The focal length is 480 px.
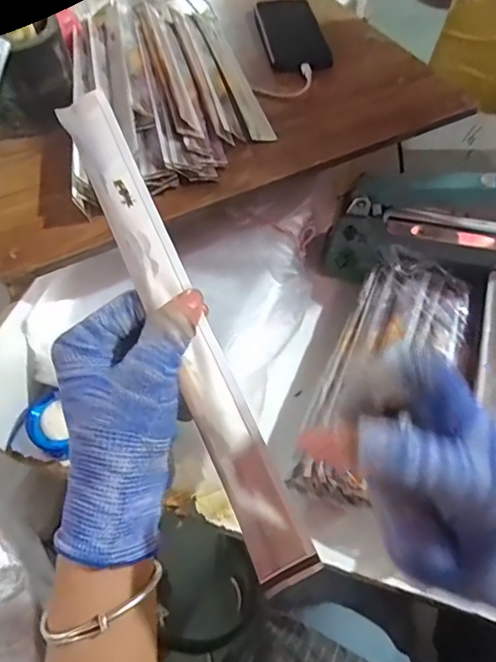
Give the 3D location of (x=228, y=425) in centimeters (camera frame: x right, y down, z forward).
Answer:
(-1.0, 4.6, 23.5)

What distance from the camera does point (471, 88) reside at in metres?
1.344

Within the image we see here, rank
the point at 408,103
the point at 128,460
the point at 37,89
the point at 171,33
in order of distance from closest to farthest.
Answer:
the point at 128,460 < the point at 37,89 < the point at 408,103 < the point at 171,33

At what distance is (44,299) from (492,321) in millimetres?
450

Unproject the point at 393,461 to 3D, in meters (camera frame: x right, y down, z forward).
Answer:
(0.053, 0.048, 0.177)

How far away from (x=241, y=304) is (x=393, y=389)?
31.7 centimetres

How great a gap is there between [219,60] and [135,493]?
548 millimetres

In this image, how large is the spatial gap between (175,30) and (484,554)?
25.70 inches

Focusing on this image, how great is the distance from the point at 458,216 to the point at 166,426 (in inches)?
18.23

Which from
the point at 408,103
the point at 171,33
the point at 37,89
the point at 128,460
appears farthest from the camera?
the point at 171,33

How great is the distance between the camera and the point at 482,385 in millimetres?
456

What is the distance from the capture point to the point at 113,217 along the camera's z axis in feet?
0.837

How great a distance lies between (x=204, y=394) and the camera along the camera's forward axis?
238mm

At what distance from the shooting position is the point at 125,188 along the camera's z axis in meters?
0.262

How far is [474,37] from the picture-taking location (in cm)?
126.5

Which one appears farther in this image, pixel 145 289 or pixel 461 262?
pixel 461 262

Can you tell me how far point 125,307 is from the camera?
0.250m

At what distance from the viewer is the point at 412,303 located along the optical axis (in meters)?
0.526

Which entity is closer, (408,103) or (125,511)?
(125,511)

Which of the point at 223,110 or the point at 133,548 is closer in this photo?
the point at 133,548

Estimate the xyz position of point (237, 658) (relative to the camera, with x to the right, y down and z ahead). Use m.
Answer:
(-0.010, 0.304, 0.452)

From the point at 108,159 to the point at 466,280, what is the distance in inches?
16.86

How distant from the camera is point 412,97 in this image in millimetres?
559
